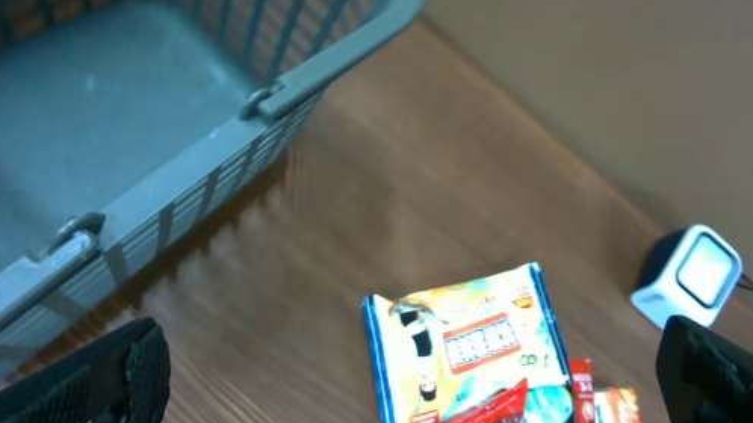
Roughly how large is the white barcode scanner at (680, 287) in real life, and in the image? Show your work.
Real span ≈ 14.0 cm
Endpoints: (657, 325), (714, 233)
Apparent span = √((714 - 657)² + (325 - 233)²) = 108 px
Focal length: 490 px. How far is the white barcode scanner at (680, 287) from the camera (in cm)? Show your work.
Depth = focal length × real span / apparent span = 490 × 14.0 / 108 = 63.5 cm
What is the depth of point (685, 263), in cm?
60.8
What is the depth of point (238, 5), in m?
0.449
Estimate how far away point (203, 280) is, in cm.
45.6
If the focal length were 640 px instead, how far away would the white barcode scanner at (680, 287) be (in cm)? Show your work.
Depth = focal length × real span / apparent span = 640 × 14.0 / 108 = 83.0 cm
